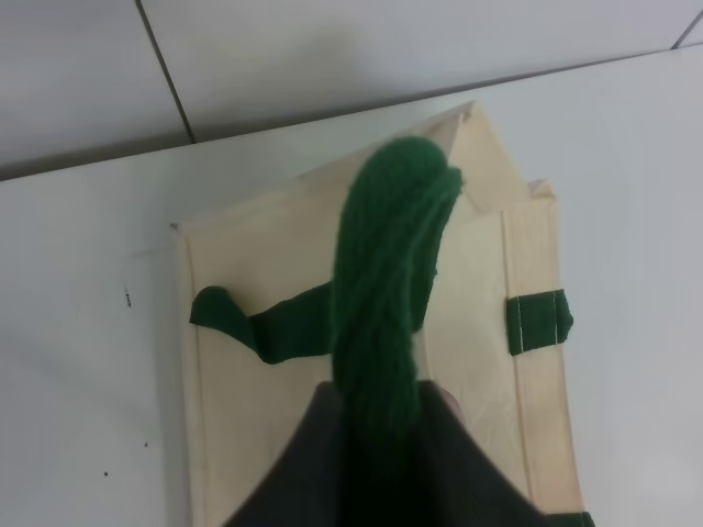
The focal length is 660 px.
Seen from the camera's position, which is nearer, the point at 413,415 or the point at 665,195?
the point at 413,415

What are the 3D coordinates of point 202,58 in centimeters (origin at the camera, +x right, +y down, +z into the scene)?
(-10.2, -13.8, 44.3)

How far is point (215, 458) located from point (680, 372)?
327mm

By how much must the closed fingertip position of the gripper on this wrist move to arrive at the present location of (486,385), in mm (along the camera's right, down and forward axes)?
(82, 48, 318)

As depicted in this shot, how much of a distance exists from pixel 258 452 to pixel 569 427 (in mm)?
210

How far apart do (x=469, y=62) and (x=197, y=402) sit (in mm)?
317

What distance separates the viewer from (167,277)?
1.553 feet

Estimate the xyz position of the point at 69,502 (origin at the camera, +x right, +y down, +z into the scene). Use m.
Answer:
(-0.187, 0.153, 0.438)

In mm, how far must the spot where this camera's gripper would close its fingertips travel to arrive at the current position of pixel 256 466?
345

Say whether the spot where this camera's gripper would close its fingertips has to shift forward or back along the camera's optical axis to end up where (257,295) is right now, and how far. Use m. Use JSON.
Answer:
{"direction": "forward", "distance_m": 0.335}

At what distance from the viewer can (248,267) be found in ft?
1.530

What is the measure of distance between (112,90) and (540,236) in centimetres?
31.3

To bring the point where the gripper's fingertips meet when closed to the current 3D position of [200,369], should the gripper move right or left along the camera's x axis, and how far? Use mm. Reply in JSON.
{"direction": "left", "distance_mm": 112}

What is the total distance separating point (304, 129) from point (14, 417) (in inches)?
11.18

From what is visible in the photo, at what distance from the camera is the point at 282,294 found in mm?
455

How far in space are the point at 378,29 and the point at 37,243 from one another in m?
0.280

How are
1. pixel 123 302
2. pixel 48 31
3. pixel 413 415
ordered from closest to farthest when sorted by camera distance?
pixel 413 415, pixel 48 31, pixel 123 302

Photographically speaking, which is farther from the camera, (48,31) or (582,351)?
(582,351)

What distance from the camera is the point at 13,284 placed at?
0.467 meters

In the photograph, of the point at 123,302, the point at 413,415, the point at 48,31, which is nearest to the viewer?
the point at 413,415

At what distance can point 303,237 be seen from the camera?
46.3 centimetres

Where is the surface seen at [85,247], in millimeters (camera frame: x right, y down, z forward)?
(-193, -14, 476)

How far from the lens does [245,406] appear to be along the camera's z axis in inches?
17.85

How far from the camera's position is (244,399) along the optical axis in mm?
454

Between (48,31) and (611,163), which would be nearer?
(48,31)

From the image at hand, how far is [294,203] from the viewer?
18.60 inches

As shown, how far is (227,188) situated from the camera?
491mm
